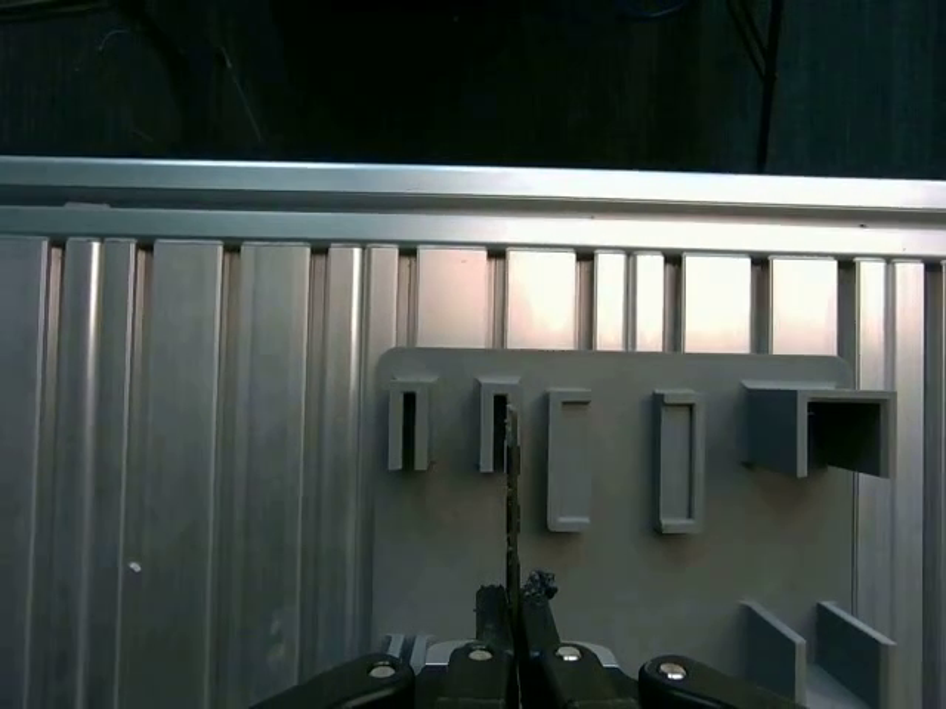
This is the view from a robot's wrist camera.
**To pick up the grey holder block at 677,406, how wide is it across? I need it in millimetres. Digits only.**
20

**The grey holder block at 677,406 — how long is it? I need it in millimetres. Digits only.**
59

